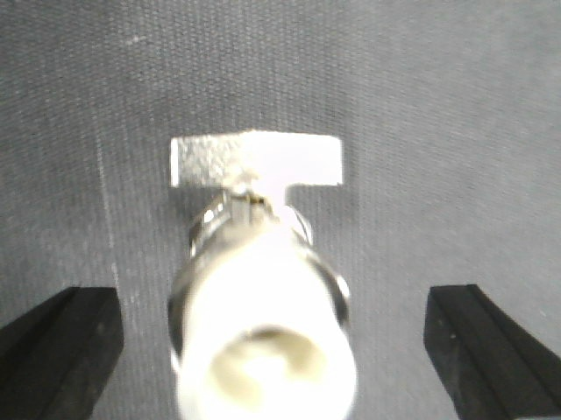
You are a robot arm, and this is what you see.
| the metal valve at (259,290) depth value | 8.7 cm |
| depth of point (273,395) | 9.8 cm |
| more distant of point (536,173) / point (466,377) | point (536,173) |
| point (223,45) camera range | 15.3 cm |
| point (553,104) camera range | 16.9 cm |
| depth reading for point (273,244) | 10.0 cm |
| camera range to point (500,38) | 16.2 cm |
